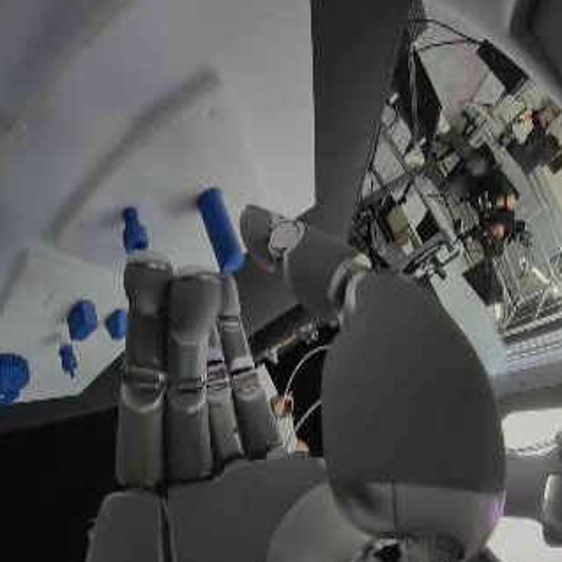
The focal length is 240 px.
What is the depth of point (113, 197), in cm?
9.3
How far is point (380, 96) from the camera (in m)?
0.143
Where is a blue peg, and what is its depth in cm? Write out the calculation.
Pixel: (220, 228)
Edges: (205, 189), (236, 271)
Apparent size = √((236 − 205)² + (271 − 189)²) = 88 px
Real size ≈ 4.6 cm
Distance = focal length × real size / apparent size = 240 × 4.6 / 88 = 12.5 cm
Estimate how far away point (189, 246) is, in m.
0.170
